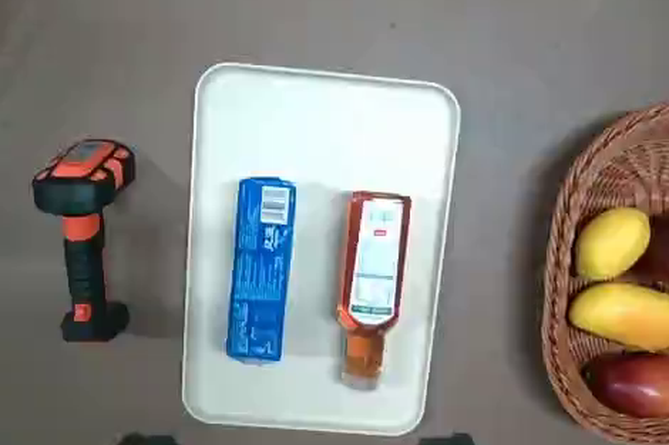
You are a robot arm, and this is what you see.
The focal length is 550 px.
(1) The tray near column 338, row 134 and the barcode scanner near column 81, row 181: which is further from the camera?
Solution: It would be the tray.
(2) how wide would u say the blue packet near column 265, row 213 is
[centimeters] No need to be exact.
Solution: Looks like 5cm.
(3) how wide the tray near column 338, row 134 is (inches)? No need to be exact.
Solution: Looks like 11in.
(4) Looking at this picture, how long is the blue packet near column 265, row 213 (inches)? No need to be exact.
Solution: Best guess, 7in.
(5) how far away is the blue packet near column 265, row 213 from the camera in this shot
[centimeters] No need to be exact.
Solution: 52cm, roughly.
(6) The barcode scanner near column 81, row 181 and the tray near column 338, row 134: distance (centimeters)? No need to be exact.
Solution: I'd say 25cm.
